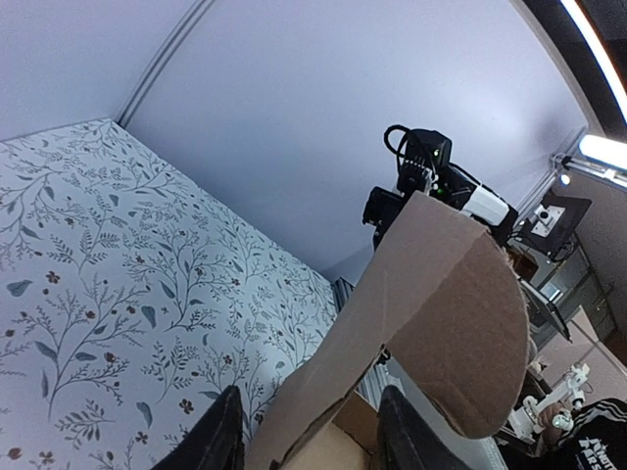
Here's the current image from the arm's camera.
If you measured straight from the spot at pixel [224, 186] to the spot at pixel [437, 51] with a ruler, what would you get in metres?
0.642 m

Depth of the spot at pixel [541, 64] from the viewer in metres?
0.722 m

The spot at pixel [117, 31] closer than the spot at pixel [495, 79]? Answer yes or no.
Yes

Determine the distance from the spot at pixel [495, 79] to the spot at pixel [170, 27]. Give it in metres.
0.827 m

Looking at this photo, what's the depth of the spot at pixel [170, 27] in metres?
0.627 m

